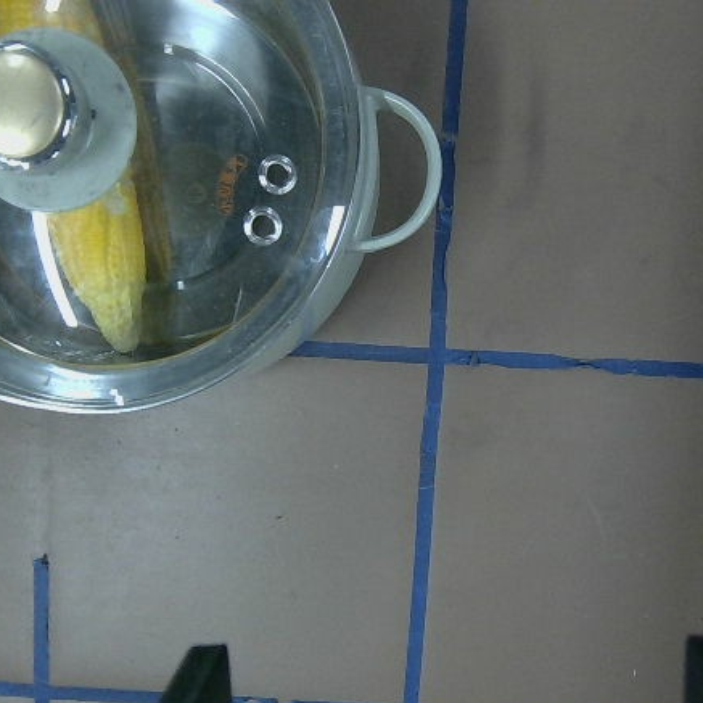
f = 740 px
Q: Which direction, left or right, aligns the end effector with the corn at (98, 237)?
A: left
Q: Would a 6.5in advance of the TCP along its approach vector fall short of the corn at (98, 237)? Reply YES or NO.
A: YES
